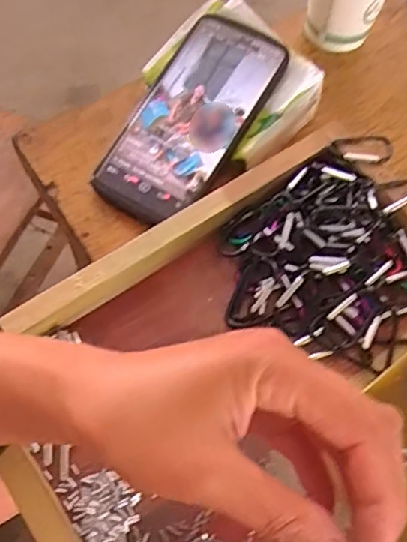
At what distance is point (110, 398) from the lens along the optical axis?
217 mm

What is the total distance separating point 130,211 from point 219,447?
0.234 meters

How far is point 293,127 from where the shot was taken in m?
0.438

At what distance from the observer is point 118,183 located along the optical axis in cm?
40.9

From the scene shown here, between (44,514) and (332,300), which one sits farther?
(332,300)

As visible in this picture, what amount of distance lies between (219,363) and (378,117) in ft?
1.104

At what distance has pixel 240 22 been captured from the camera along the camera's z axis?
44.6cm

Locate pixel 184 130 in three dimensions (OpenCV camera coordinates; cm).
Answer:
(-1.4, -10.2, 42.0)

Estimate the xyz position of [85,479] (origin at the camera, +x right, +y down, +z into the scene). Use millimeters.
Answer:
(-64, 113, 314)

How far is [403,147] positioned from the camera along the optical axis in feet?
1.512

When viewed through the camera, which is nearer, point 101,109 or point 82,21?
point 101,109

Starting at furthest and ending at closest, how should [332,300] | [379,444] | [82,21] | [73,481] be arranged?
[82,21] → [332,300] → [73,481] → [379,444]

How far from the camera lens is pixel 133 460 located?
0.210 meters

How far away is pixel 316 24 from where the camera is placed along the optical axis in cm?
49.2

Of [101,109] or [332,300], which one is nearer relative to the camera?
[332,300]

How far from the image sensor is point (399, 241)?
37.9 centimetres

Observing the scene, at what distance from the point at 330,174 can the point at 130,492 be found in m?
0.235

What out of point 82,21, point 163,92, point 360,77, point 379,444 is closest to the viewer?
point 379,444

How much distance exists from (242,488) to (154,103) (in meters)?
0.305

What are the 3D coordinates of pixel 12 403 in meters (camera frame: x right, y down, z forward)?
(-0.077, 0.053, 0.232)

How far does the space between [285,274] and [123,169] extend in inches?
5.44

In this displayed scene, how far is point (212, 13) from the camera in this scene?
1.472 ft

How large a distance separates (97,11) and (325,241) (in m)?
1.222
